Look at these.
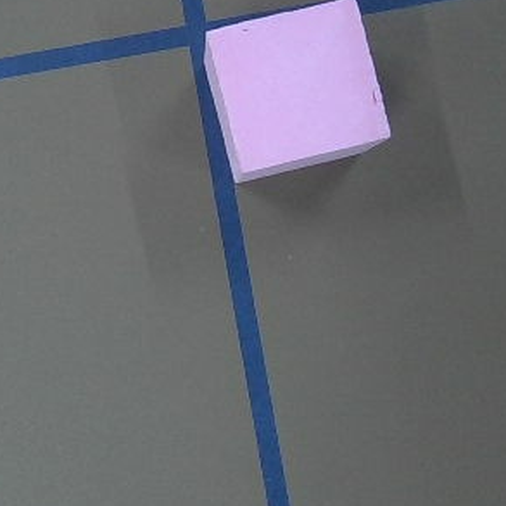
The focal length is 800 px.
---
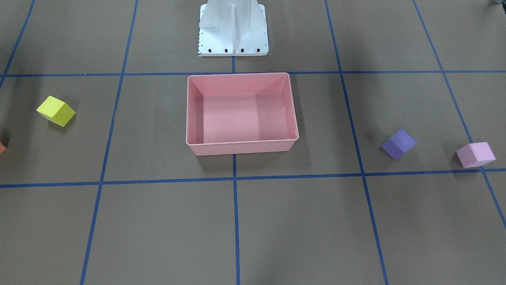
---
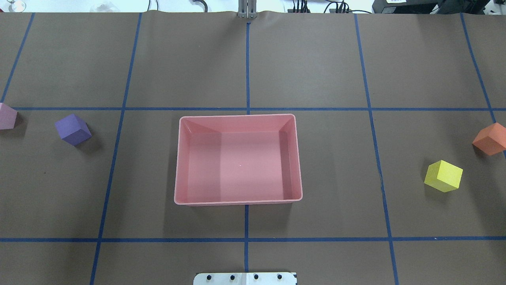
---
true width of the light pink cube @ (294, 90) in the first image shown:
6.6cm.
